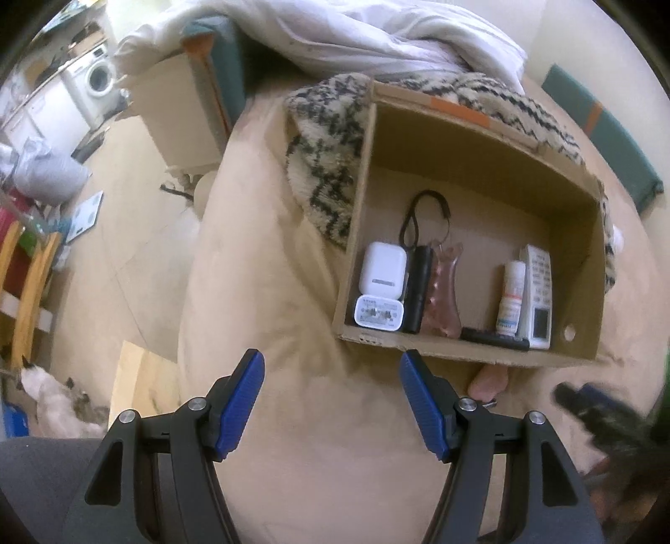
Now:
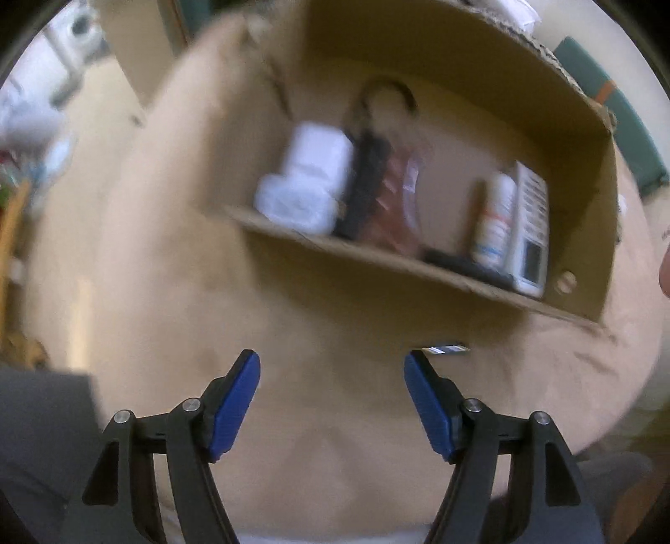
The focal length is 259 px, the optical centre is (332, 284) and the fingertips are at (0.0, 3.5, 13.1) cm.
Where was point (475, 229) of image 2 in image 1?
[498, 309]
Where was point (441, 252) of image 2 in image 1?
[474, 329]
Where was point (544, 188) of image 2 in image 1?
[548, 261]
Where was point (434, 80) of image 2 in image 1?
[461, 184]
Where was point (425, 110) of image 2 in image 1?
[456, 211]
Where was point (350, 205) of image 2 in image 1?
[411, 306]
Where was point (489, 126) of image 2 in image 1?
[504, 216]
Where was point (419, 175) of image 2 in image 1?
[454, 270]
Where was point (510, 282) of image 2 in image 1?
[525, 345]
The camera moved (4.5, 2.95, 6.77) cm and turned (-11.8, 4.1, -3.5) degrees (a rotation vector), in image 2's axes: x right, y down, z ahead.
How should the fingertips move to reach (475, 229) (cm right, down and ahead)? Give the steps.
Match in image 1: (498, 309)
Lens distortion: too large to triangulate
Depth ≈ 19.0 cm
Right of the camera ≈ 12.0 cm
Down from the camera ≈ -4.6 cm
From the fingertips = (right, down, depth) − fingertips = (12.0, -4.6, 19.0) − (0.0, 3.5, 13.1) = (12.0, -8.1, 5.9) cm
Between the fingers? no
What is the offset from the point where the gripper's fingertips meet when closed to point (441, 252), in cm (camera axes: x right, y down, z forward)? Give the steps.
Match in image 1: (474, 329)
Lens distortion: too large to triangulate
Depth ≈ 18.3 cm
Right of the camera ≈ 8.3 cm
Down from the camera ≈ -2.5 cm
From the fingertips = (right, down, depth) − fingertips = (8.3, -2.5, 18.3) − (0.0, 3.5, 13.1) = (8.3, -6.0, 5.2) cm
Between the fingers? no
